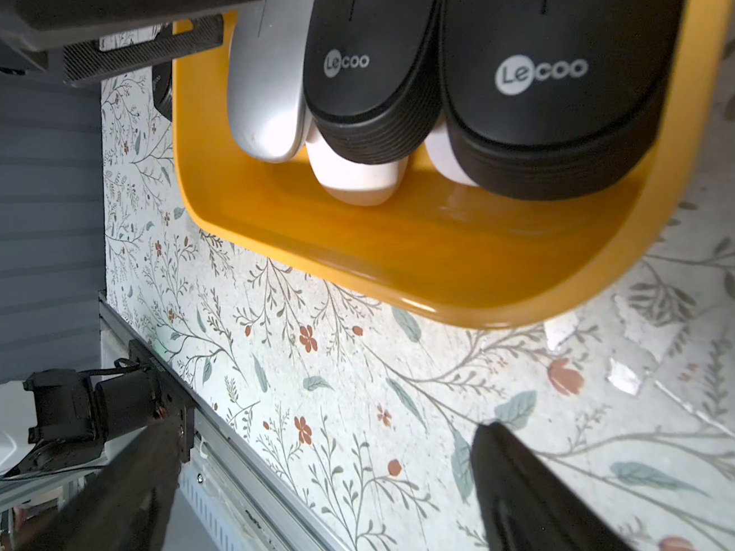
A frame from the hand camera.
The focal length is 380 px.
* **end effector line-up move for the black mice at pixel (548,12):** right: 0.06 m and up: 0.09 m
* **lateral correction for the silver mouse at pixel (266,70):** left: 0.03 m
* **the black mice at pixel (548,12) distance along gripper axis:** 0.05 m
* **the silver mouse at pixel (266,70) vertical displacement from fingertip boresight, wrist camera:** up: 0.07 m
